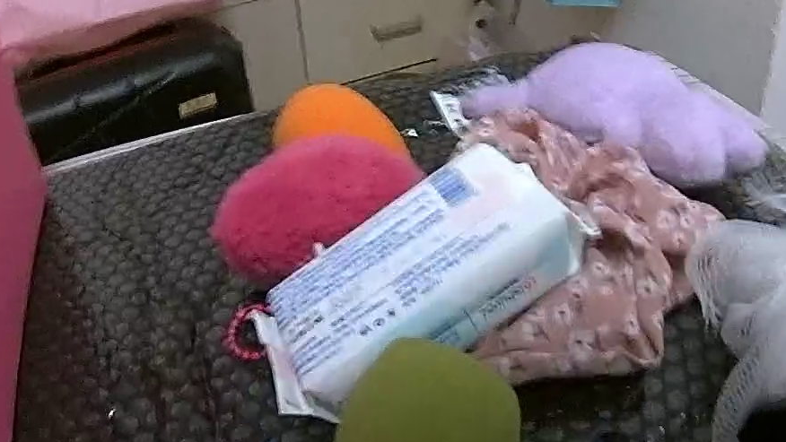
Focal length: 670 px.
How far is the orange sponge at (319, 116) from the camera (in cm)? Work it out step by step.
True size ≈ 4.2 cm
Opposite edges: (279, 114), (390, 121)
Size in the image = sqrt((390 - 279)^2 + (121 - 114)^2) = 111 px
Distance = focal length * true size / size in the image = 670 * 4.2 / 111 = 25.4 cm
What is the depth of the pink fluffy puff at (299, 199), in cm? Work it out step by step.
True size ≈ 5.9 cm
Opposite edges: (222, 255), (377, 144)
Size in the image = sqrt((377 - 222)^2 + (255 - 144)^2) = 191 px
Distance = focal length * true size / size in the image = 670 * 5.9 / 191 = 20.7 cm
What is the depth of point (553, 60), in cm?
26.7
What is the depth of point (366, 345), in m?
0.163
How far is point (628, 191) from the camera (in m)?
0.200
